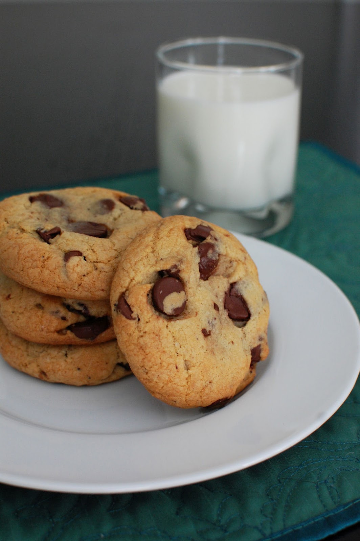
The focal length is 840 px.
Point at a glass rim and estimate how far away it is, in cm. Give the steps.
Location: (229, 68)
Opposite edges: (155, 53), (302, 56)
Size in pixels = sqrt((302 - 155)**2 + (56 - 53)**2) = 147 px
Real size ~ 7.9 cm
Distance from the camera = focal length * real size / size in pixels = 840 * 7.9 / 147 = 45.1 cm
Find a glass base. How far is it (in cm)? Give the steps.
Location: (229, 216)
Opposite edges: (160, 205), (289, 221)
Size in pixels = sqrt((289 - 160)**2 + (221 - 205)**2) = 130 px
Real size ~ 7.0 cm
Distance from the camera = focal length * real size / size in pixels = 840 * 7.0 / 130 = 45.2 cm
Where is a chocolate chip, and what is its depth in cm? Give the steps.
Location: (90, 328)
Opposite edges: (69, 330), (109, 323)
Size in pixels = sqrt((109 - 69)**2 + (330 - 323)**2) = 41 px
Real size ~ 1.6 cm
Distance from the camera = focal length * real size / size in pixels = 840 * 1.6 / 41 = 32.8 cm
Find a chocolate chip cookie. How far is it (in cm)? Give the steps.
Location: (190, 311)
Opposite edges: (169, 217), (209, 405)
Size in pixels = sqrt((209 - 169)**2 + (405 - 217)**2) = 192 px
Real size ~ 7.2 cm
Distance from the camera = focal length * real size / size in pixels = 840 * 7.2 / 192 = 31.5 cm
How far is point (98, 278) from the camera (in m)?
0.32
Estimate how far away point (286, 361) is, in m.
0.33
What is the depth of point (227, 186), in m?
0.44
